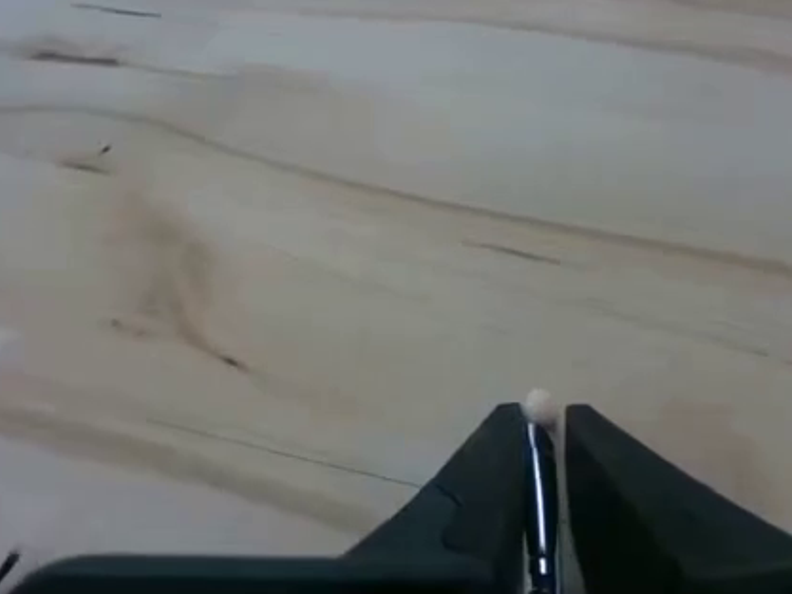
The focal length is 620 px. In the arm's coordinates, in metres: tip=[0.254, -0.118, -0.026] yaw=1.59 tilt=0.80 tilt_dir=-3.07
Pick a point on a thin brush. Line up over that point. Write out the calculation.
Thin brush: pixel (538, 500)
Spot straight below the gripper: (540, 425)
Gap right in the picture ≈ 0.000 m
Gap up in the picture ≈ -0.013 m
Picture right, in the arm's axes = (cos(yaw), sin(yaw)) = (cos(1.59), sin(1.59)) = (-0.019, 1.000)
Picture up, in the arm's axes = (-sin(yaw), cos(yaw)) = (-1.000, -0.019)
Move = gap right · picture right + gap up · picture up = 0.000 · (-0.019, 1.000) + (-0.013) · (-1.000, -0.019) = (0.013, 0.000) m
New position = tip + move = (0.254, -0.118) + (0.013, 0.000) = (0.267, -0.118) m
Length of the move = √(0.013² + 0.000²) = 0.013 m
Lined up to begin with (within 0.02 m)? 0.013 < 0.02, so yes
